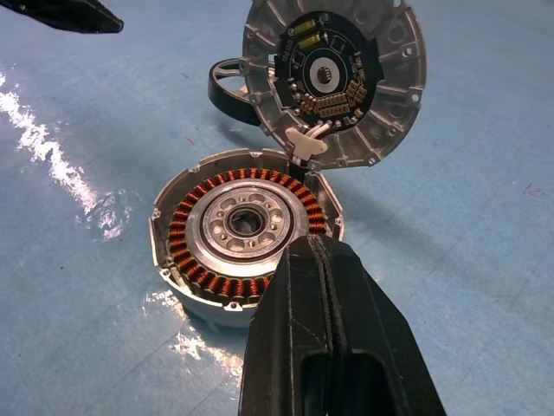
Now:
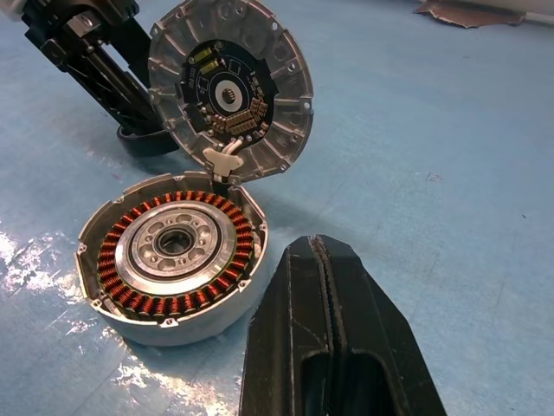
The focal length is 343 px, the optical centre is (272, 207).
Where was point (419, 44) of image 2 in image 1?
[539, 28]
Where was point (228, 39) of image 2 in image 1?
[338, 12]
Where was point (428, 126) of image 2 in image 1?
[535, 129]
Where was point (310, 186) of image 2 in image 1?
[389, 181]
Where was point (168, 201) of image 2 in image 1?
[242, 177]
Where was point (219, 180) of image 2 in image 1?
[297, 163]
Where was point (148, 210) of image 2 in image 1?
[222, 183]
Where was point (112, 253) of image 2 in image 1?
[183, 223]
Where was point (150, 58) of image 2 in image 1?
[247, 25]
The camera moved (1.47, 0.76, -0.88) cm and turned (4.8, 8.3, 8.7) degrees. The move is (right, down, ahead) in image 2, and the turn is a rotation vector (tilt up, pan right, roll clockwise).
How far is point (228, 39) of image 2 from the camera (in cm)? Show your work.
Same point in image 1: (338, 12)
Lens distortion: small
Corrected for the turn = (338, 12) rotated by (-4.8, -8.3, -8.7) degrees = (260, 47)
Parallax in x = 260 - 228 = 32 px
Pixels from centre = 260 - 272 = -12 px
Depth = (focal length * move right - pixels from centre * move ahead) / parallax = (343 * 1.47 - (-12) * (-0.88)) / 32 = (504.21 - 10.56) / 32 = 493.65 / 32 = 15.4 cm
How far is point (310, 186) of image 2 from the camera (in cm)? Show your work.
Same point in image 1: (389, 181)
Lens distortion: small
Corrected for the turn = (389, 181) rotated by (-4.8, -8.3, -8.7) degrees = (333, 197)
Parallax in x = 333 - 310 = 23 px
Pixels from centre = 333 - 272 = 61 px
Depth = (focal length * move right - pixels from centre * move ahead) / parallax = (343 * 1.47 - 61 * (-0.88)) / 23 = (504.21 - (-53.68)) / 23 = 557.89 / 23 = 24.3 cm
